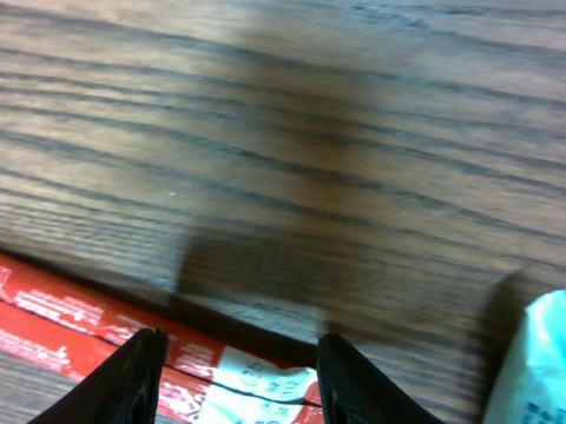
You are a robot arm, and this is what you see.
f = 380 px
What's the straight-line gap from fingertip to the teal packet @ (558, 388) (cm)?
About 6.4 centimeters
